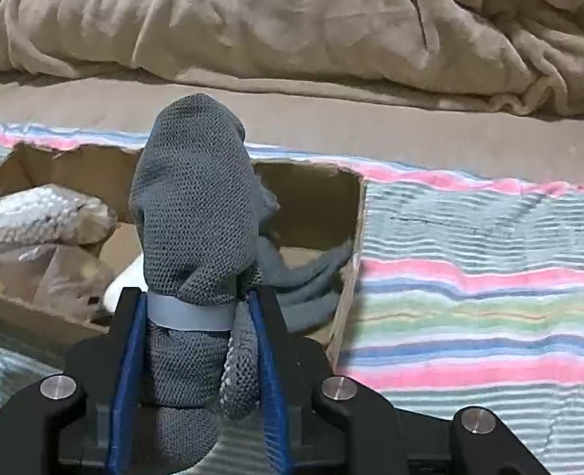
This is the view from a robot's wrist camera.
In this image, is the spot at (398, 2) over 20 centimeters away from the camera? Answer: Yes
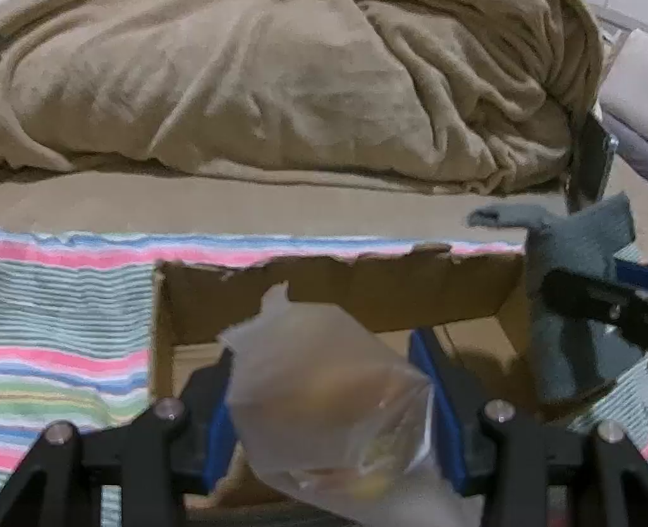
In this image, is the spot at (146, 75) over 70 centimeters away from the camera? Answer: No
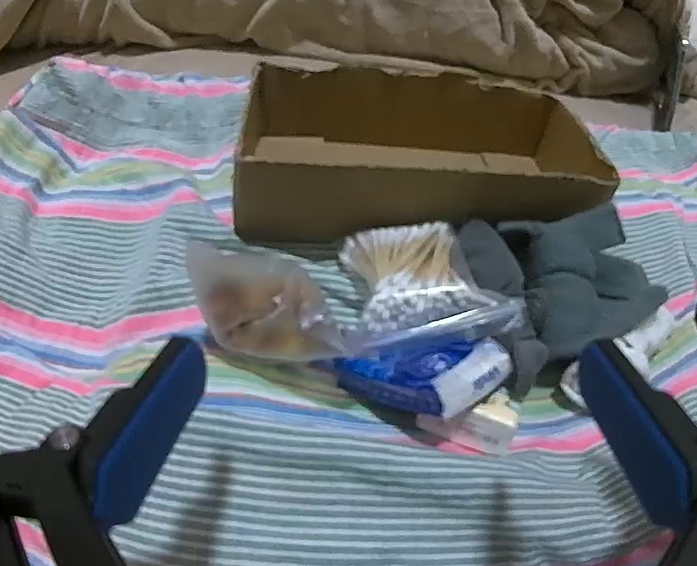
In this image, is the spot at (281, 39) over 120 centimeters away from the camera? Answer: No
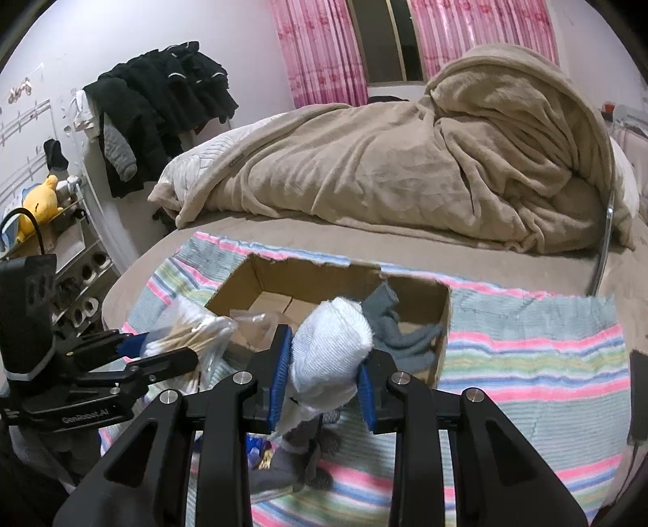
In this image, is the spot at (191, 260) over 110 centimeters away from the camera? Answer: No
